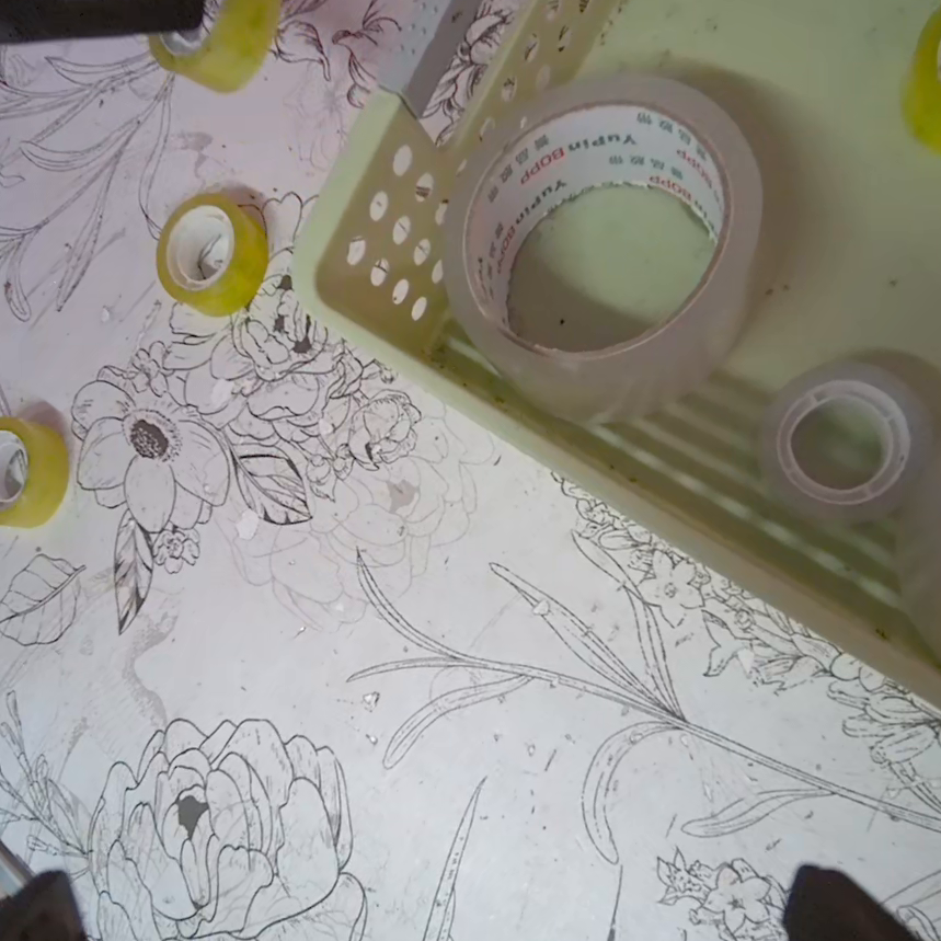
Prompt: Teleop here, how wide is the small yellowish roll near (210, 247) so I can set the jaws, in cm?
Response: 5.0 cm.

Prompt: How far off is the small yellowish roll near (210, 247) from whoever took this picture, in cm?
Response: 33.4 cm.

